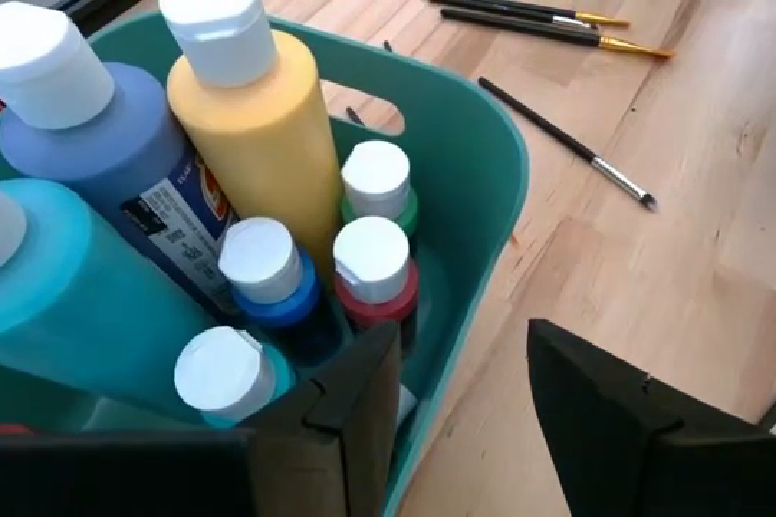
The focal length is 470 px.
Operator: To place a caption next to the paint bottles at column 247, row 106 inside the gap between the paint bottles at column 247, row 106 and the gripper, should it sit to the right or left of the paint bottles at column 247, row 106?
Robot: right
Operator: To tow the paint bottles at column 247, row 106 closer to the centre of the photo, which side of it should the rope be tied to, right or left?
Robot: right
